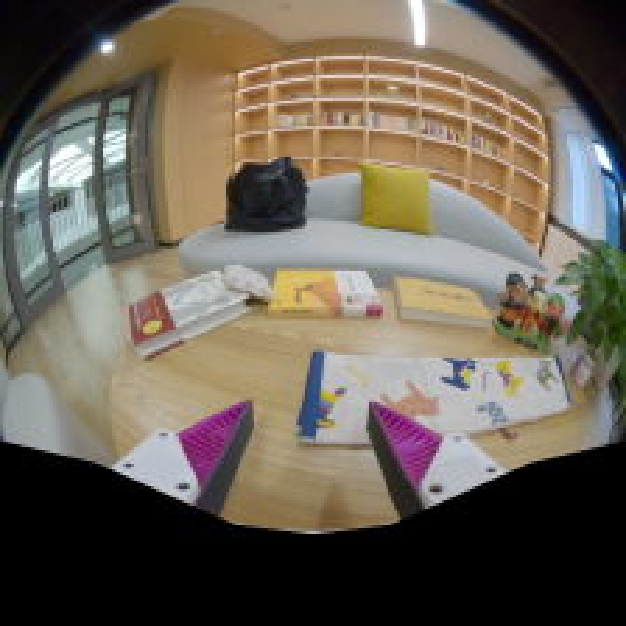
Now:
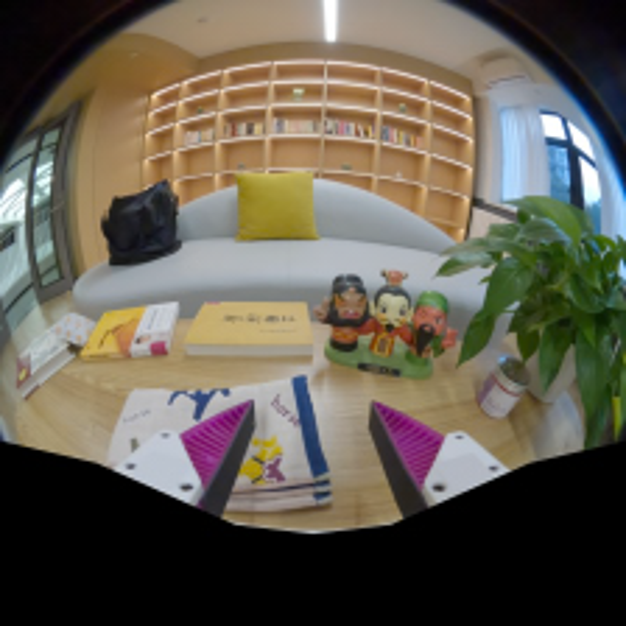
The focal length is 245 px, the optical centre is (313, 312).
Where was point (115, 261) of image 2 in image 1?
[237, 227]
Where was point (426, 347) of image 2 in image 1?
[551, 331]
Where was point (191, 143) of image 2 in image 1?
[285, 126]
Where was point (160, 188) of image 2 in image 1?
[287, 163]
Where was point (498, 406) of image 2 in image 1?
[582, 377]
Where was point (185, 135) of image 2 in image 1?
[279, 117]
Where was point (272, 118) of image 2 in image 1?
[369, 111]
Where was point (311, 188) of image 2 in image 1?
[428, 187]
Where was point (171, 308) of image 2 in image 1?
[363, 276]
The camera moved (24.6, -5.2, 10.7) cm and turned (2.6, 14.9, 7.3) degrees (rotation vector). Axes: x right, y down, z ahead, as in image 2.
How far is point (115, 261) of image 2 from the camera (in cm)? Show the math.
In image 1: (237, 227)
Lens distortion: too large to triangulate
Depth by eye ~ 79.7 cm
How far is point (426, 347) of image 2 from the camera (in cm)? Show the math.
In image 1: (551, 331)
Lens distortion: too large to triangulate
Depth by eye ~ 32.8 cm
